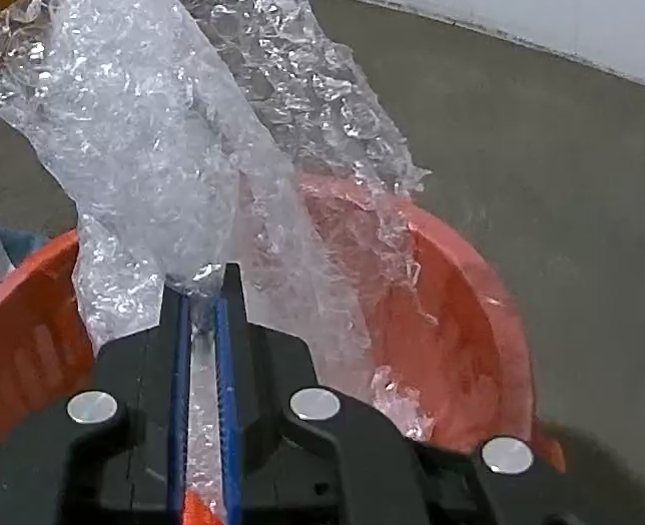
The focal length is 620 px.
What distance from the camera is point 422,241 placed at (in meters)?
0.295

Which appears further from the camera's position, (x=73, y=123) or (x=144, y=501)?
(x=73, y=123)

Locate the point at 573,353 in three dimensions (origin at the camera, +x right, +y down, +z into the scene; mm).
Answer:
(335, 132, 775)

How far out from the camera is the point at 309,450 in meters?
0.078

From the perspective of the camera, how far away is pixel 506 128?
3.701 feet

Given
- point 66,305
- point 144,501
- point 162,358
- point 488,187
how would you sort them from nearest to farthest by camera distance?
point 144,501 < point 162,358 < point 66,305 < point 488,187

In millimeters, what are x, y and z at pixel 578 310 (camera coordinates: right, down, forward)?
(360, 80, 819)

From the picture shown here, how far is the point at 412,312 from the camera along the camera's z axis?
317 millimetres

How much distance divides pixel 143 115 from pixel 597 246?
910mm

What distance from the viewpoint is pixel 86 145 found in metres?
0.109

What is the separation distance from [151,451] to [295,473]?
0.059 feet

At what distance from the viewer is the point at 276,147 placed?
0.114 metres

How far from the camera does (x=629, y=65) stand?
1138mm

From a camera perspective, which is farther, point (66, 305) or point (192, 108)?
point (66, 305)

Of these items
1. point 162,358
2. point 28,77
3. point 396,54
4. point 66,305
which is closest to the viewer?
point 162,358

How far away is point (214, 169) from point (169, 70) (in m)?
0.019

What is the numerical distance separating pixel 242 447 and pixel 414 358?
25.7 cm

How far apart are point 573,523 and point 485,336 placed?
7.67 inches

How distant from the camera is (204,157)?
10.2 cm

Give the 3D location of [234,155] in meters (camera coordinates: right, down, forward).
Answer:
(-0.015, -0.018, 0.105)

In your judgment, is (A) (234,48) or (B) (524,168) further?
(B) (524,168)

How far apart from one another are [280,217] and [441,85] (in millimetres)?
1236

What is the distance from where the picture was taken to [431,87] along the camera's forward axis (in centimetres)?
127.1
